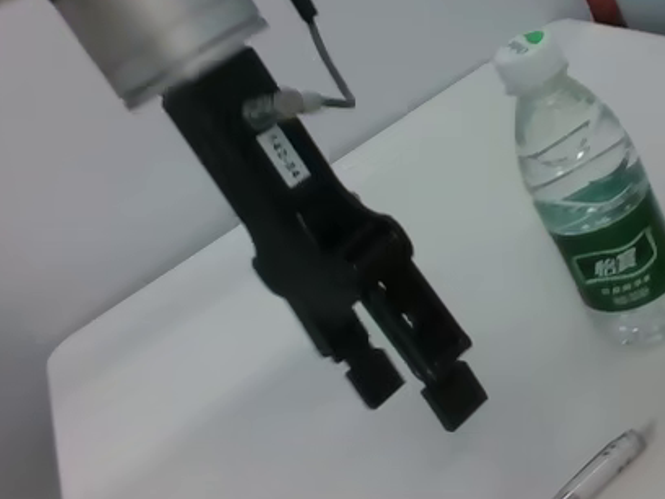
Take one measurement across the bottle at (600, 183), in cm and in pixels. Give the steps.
Actual size ≈ 5.8 cm
Edges: (537, 212), (642, 166)
Apparent size = √((642 - 537)² + (212 - 166)²) = 115 px
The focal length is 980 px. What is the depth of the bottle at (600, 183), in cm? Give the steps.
Distance from the camera = focal length × actual size / apparent size = 980 × 5.8 / 115 = 49.4 cm
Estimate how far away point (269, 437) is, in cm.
62.7
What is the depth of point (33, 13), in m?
0.840
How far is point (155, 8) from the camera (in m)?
0.360
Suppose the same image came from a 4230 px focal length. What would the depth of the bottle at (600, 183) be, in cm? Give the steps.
Distance from the camera = focal length × actual size / apparent size = 4230 × 5.8 / 115 = 213.3 cm
